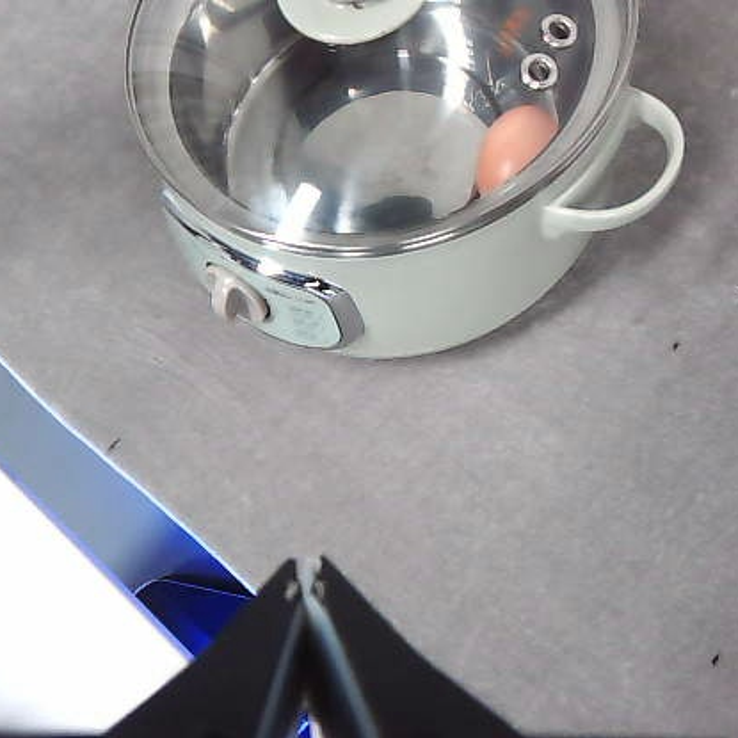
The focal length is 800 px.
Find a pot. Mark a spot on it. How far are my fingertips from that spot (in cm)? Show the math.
Where the fingertips would meet: pixel (306, 579), depth ≈ 13.4 cm
Pot: pixel (418, 287), depth ≈ 37.1 cm
Ahead = object depth - fingertip depth = 37.1 - 13.4 = 23.7 cm
Right of the fingertips ≈ 5.2 cm
Down from the fingertips ≈ -8.9 cm
Straight-line distance = √(ahead² + right² + down²) = √(23.7² + 5.2² + (-8.9)²) = 25.8 cm
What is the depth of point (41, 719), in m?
0.45
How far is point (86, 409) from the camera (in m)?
0.50
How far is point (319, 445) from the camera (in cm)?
47.0
